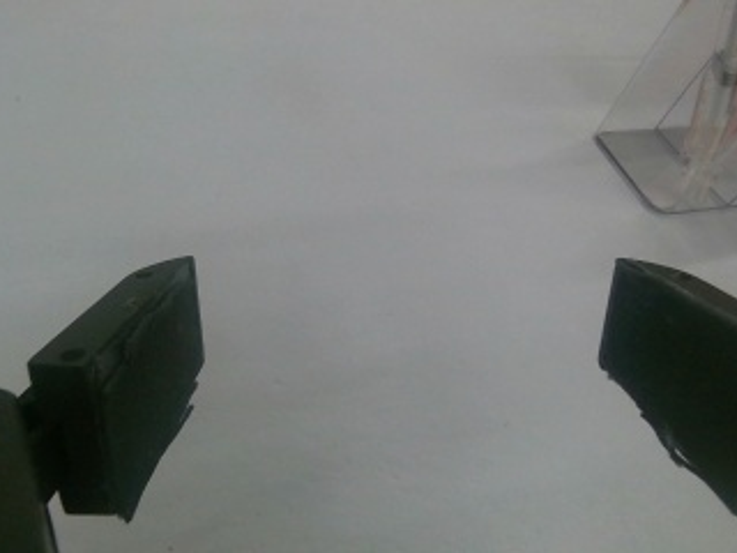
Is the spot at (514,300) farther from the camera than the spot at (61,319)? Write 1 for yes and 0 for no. 1
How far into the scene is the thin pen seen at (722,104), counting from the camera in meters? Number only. 0.216
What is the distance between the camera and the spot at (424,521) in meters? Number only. 0.138
